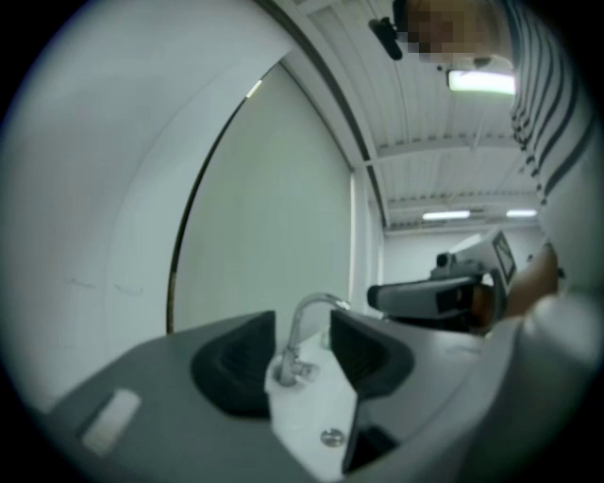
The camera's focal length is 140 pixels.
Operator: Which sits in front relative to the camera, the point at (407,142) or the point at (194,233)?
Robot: the point at (194,233)
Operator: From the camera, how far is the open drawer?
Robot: no open drawer in this image
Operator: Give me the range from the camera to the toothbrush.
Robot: not in frame
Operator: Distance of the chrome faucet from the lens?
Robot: 283 mm
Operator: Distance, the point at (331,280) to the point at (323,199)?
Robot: 604 mm
